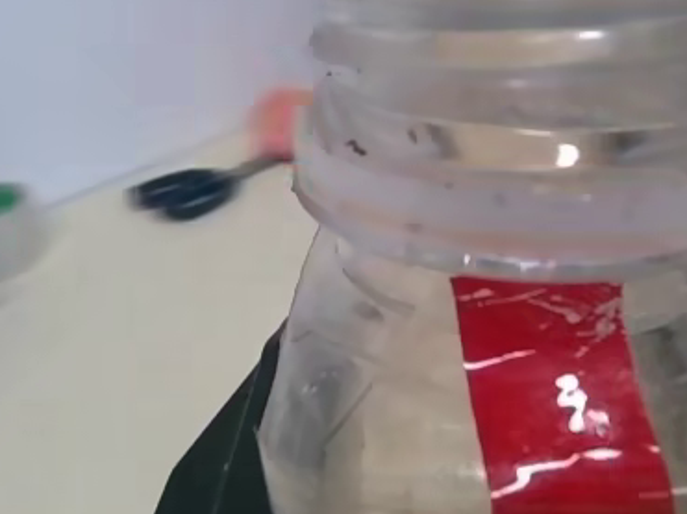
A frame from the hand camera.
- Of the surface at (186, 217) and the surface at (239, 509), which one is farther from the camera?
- the surface at (186, 217)
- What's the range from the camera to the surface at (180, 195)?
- 0.628 m
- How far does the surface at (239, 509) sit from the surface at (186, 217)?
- 0.565 m
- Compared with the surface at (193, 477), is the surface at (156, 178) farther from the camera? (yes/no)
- yes
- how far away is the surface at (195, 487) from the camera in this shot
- 0.067 m
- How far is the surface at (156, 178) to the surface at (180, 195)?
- 0.053 m
